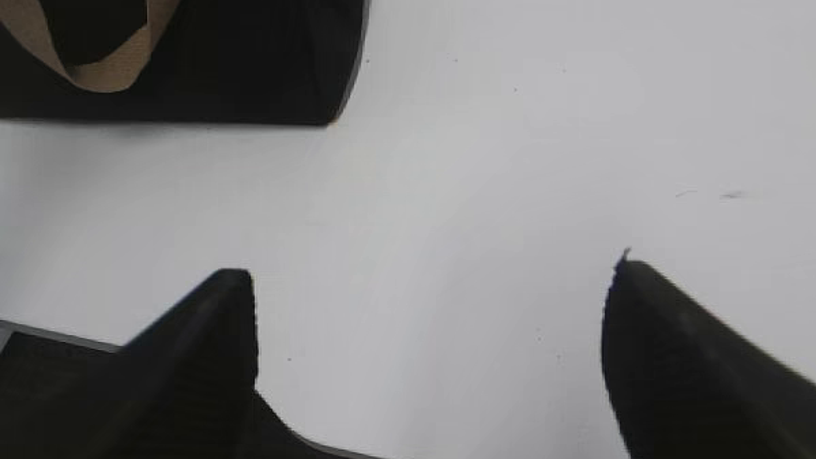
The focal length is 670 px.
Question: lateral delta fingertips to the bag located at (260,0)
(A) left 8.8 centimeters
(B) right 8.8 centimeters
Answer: A

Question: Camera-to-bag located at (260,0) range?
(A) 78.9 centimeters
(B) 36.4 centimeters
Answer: B

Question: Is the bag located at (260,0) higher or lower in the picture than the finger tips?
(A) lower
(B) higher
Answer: B

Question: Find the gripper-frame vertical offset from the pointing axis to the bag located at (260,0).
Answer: Up 1.1 centimeters.

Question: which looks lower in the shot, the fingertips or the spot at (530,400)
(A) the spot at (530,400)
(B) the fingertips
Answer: A

